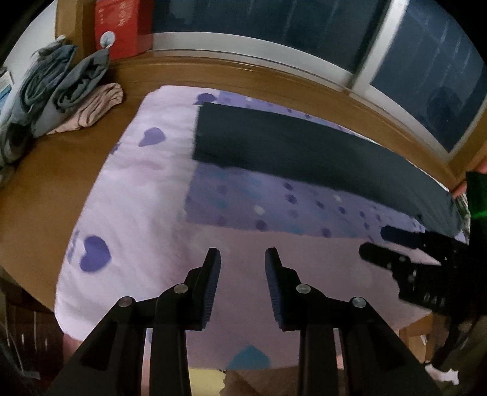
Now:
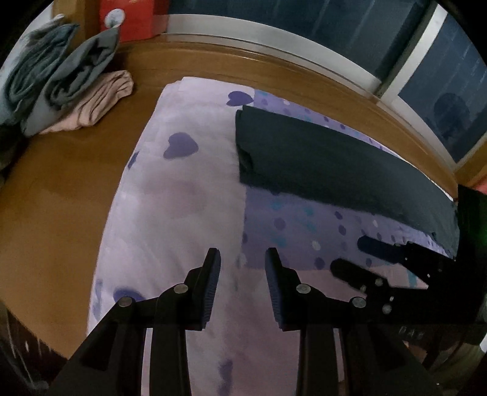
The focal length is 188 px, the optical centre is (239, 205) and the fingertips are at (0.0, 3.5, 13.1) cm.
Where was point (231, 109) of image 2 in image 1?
[196, 107]
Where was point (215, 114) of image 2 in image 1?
[183, 112]
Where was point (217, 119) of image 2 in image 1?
[184, 115]
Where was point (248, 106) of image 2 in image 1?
[211, 104]
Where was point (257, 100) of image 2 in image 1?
[221, 99]
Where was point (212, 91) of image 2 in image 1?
[184, 95]
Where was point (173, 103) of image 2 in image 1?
[152, 106]
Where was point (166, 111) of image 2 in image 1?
[145, 113]
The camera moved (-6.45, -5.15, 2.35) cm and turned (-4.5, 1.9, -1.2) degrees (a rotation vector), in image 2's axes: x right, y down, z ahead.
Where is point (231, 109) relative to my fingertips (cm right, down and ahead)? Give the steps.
In image 1: (196, 107)
Lens distortion: too large to triangulate
Depth by eye ≈ 24.6 cm
Right of the camera ≈ -1.2 cm
Down from the camera ≈ -13.9 cm
From the fingertips = (right, down, depth) - fingertips = (-1.2, -13.9, 24.6) - (0.0, 3.5, 13.1) = (-1.2, -17.4, 11.5) cm
Between the fingers? no
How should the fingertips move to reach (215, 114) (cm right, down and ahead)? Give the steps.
In image 1: (183, 112)
Lens distortion: too large to triangulate
Depth by eye ≈ 23.6 cm
Right of the camera ≈ -3.3 cm
Down from the camera ≈ -12.4 cm
From the fingertips = (right, down, depth) - fingertips = (-3.3, -12.4, 23.6) - (0.0, 3.5, 13.1) = (-3.3, -15.9, 10.5) cm
Between the fingers? no
